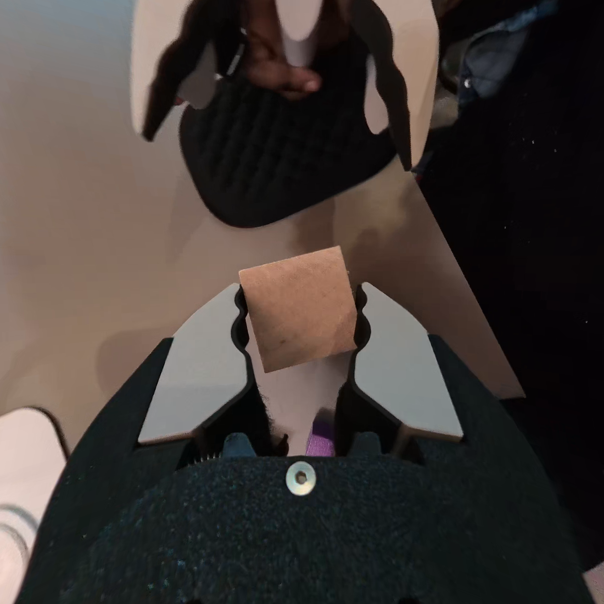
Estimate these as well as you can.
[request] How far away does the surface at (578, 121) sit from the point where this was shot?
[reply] 190 mm
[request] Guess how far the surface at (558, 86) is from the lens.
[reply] 207 mm
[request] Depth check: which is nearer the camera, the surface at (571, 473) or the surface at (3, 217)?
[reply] the surface at (571, 473)
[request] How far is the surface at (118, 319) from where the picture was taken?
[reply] 230 mm
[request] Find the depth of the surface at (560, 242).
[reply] 201 mm
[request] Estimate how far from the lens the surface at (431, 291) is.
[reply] 212 mm
